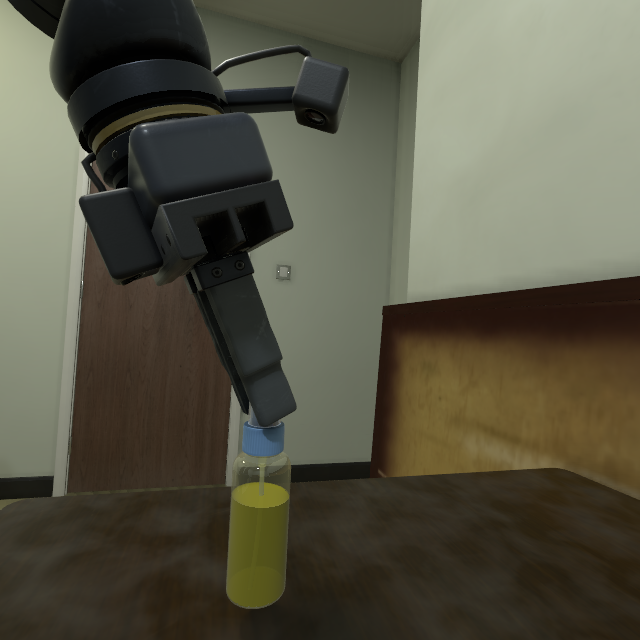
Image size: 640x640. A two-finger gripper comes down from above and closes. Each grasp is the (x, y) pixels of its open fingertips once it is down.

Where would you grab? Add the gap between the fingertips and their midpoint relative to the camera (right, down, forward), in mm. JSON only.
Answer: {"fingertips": [[206, 550], [307, 548]], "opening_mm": 54, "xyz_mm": [-34, 124, 194]}

